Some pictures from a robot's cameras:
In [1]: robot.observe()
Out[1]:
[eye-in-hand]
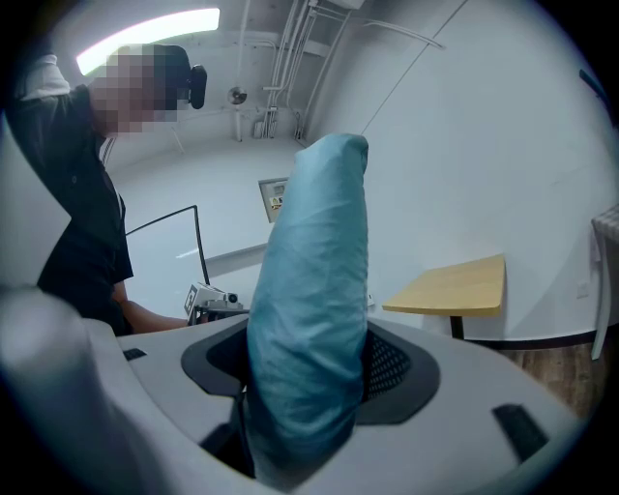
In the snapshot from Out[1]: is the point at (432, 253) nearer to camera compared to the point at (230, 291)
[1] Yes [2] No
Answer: 1
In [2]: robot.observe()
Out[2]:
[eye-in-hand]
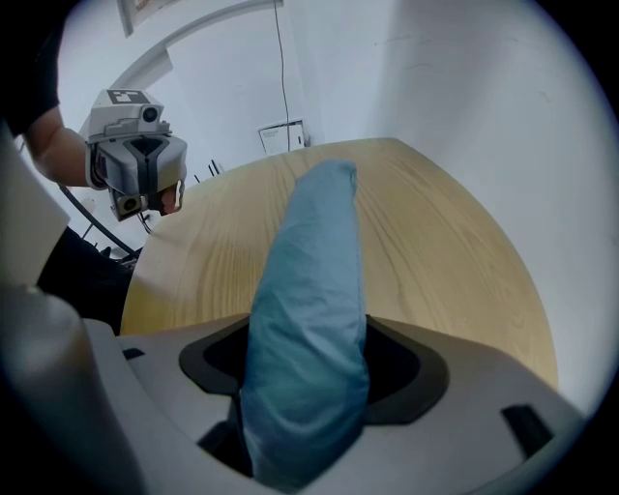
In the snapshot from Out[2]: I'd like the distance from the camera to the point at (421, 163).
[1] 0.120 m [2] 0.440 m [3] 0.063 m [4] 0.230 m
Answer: 4
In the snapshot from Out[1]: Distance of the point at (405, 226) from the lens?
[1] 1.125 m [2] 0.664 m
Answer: 1
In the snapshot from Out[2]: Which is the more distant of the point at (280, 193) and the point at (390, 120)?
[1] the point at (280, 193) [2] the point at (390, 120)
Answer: 2
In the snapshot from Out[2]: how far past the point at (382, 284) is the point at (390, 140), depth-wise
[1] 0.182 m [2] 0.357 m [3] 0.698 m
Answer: 1
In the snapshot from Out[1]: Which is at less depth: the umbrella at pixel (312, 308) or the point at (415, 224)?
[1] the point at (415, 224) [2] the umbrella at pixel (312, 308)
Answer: 2
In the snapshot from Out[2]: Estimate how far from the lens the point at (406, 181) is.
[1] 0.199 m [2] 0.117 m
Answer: 1
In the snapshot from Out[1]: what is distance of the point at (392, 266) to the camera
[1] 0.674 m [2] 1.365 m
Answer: 2
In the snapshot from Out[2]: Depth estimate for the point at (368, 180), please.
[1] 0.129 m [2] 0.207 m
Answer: 2
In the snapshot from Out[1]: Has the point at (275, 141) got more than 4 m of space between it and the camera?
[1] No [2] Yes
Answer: 1
